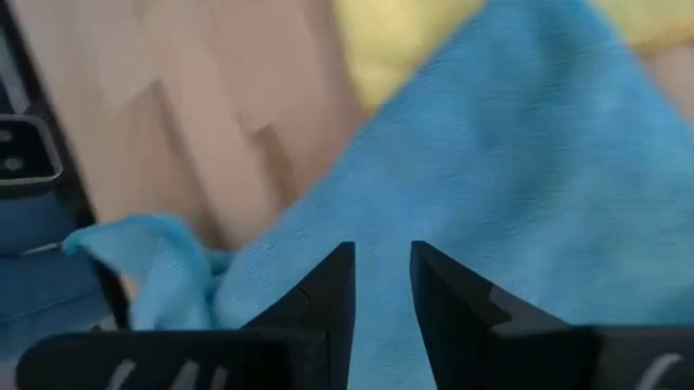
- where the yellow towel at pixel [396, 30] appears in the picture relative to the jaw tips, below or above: above
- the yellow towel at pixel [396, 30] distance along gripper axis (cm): 7.4
